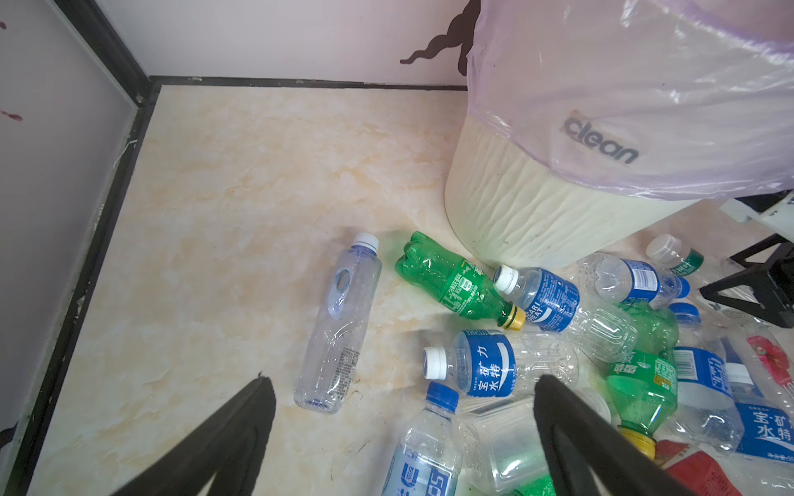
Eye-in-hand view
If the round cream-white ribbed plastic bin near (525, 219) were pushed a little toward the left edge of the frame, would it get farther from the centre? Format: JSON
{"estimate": "no"}
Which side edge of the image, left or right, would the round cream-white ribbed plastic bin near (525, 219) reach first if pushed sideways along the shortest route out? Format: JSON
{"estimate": "right"}
